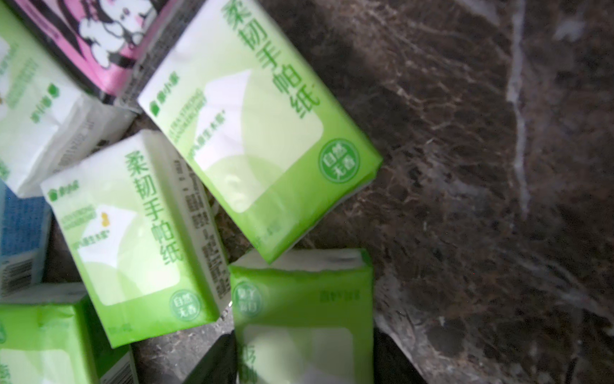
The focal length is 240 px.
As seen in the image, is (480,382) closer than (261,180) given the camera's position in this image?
No

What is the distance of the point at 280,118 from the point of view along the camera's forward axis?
0.07 metres

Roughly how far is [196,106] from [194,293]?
6.4cm

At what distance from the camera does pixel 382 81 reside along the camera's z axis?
9.9 cm

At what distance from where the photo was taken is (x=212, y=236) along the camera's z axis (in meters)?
0.11

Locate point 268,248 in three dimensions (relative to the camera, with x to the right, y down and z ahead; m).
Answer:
(-0.013, 0.018, 0.081)

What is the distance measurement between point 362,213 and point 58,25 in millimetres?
130

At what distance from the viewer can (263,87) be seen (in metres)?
0.07

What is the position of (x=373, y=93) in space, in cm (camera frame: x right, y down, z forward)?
(2.6, -3.6, 10.0)

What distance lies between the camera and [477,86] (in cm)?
9.4

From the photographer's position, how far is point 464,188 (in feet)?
0.32

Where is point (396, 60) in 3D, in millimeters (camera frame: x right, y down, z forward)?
(35, -47, 97)

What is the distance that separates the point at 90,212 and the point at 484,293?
16.1 cm

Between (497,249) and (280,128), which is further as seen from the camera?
(497,249)

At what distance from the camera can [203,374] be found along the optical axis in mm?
67

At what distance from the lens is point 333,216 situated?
106mm

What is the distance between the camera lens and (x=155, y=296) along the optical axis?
0.298 feet

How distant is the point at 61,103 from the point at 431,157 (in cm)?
14.3

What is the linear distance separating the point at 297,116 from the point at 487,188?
0.264 feet

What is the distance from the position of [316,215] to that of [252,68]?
47 millimetres
